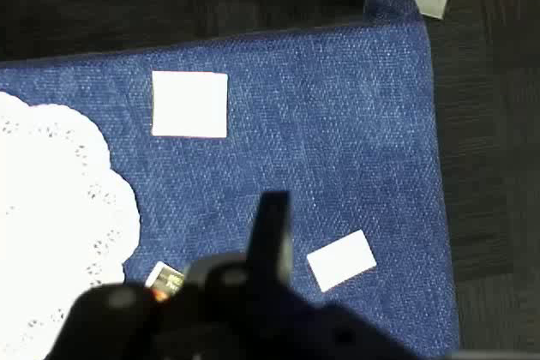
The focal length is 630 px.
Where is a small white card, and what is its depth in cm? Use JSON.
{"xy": [340, 260], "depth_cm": 59.2}
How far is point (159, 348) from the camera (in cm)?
10.8
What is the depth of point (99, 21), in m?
1.23
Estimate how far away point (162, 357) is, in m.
0.11
